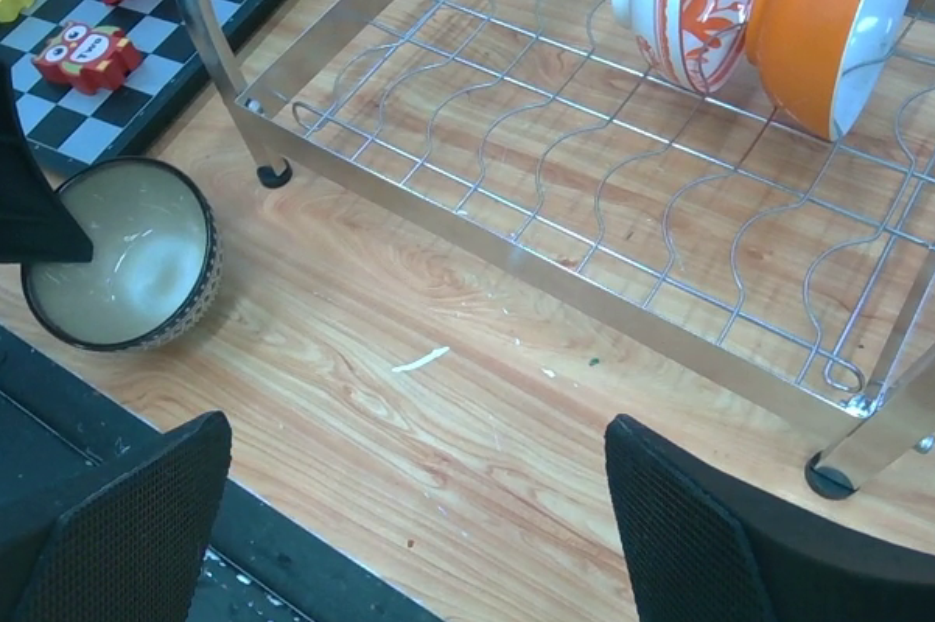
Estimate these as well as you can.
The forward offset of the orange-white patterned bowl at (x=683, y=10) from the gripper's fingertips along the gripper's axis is 26.5 cm.
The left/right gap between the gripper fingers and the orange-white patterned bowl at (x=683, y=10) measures 12.8 cm right.
